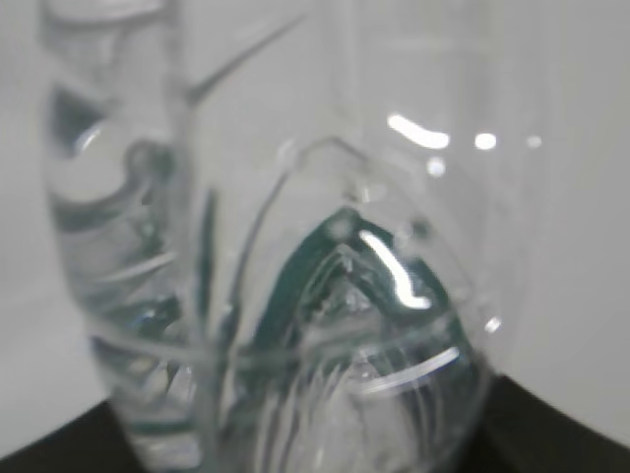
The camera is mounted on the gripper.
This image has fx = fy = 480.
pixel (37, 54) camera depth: 0.23 m
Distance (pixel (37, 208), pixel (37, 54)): 0.07 m
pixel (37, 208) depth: 0.24 m
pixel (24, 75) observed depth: 0.23 m
